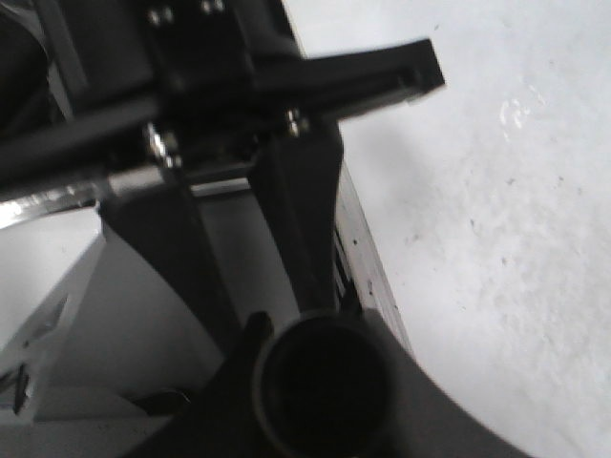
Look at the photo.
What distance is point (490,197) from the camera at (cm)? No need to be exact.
24 cm
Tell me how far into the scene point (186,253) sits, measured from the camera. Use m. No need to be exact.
0.13 m
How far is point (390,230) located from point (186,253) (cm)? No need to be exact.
17 cm
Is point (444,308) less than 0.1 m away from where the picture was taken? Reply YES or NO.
NO
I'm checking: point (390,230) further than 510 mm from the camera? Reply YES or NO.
NO
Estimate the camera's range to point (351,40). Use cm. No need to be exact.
33 cm
